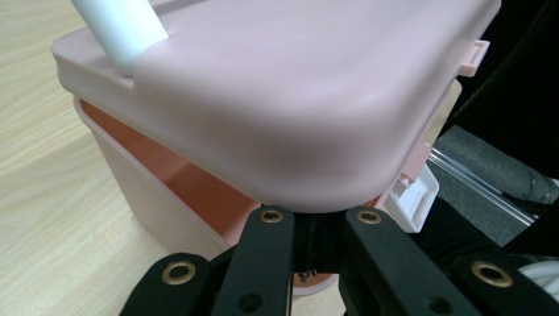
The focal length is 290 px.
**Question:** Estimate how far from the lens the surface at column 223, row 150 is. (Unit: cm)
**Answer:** 8.4 centimetres

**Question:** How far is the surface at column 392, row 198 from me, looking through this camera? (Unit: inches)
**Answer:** 6.3 inches

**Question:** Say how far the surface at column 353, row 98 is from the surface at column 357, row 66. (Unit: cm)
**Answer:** 1.6 centimetres

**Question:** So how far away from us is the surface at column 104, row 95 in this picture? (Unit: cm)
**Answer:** 10.9 centimetres

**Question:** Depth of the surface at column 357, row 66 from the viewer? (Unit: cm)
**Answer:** 8.2 centimetres

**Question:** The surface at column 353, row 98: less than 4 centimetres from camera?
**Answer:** no

